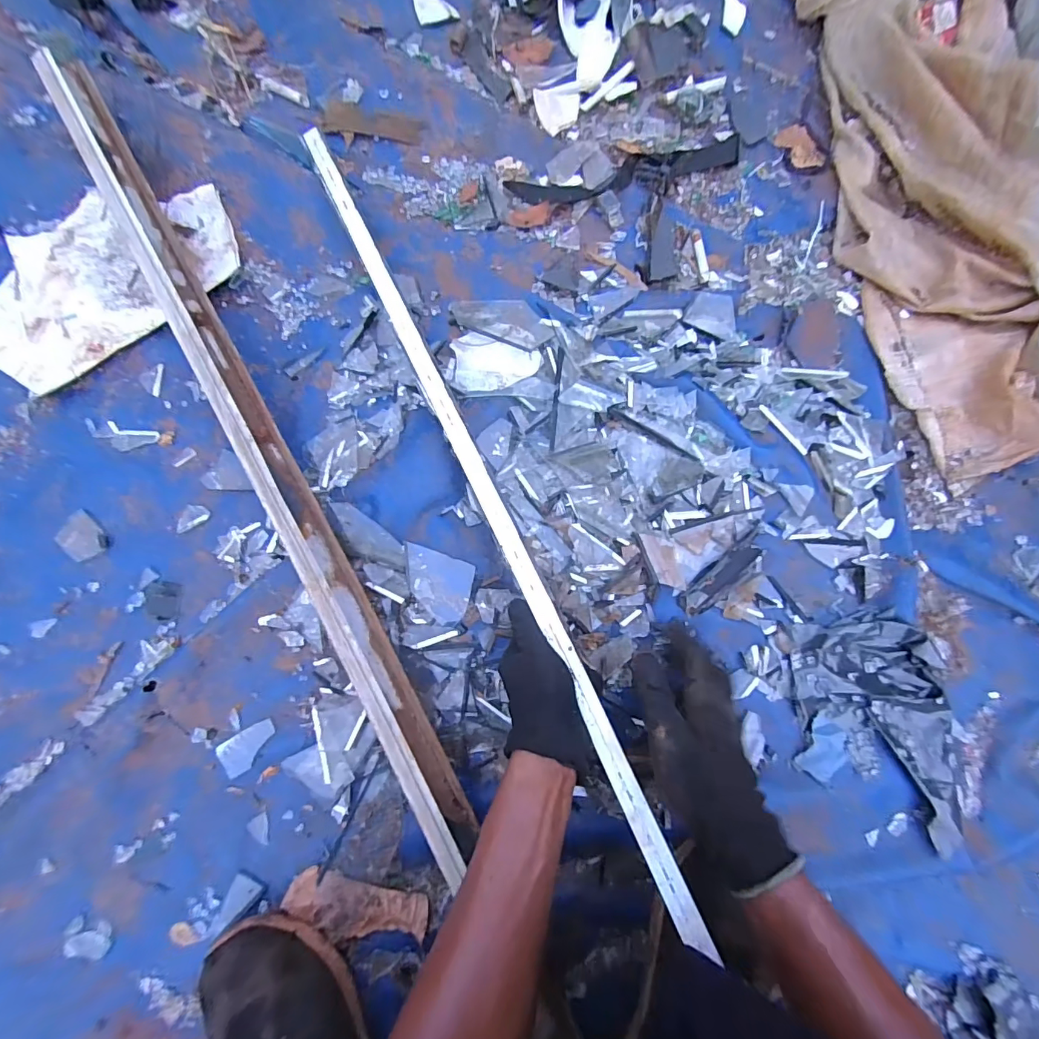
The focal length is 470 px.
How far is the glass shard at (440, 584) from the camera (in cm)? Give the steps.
Edge pixels: (440, 552), (440, 625)
Real size ≈ 7.2 cm
Size in the image = 625 - 552 = 73 px
Distance = focal length · real size / size in the image = 470 · 7.2 / 73 = 46.4 cm
